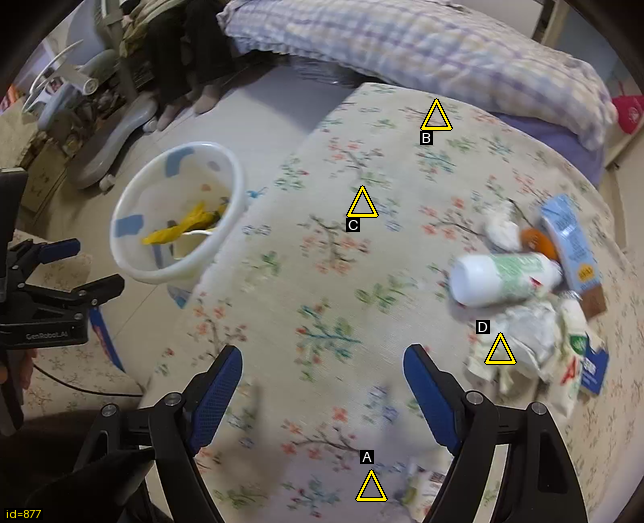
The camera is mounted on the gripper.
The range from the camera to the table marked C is 193 millimetres.
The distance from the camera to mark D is 140 millimetres.
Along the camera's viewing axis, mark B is 226 millimetres out.
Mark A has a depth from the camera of 131 millimetres.
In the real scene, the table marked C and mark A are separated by 219 millimetres, point to point.
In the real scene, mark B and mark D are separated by 265 millimetres, point to point.
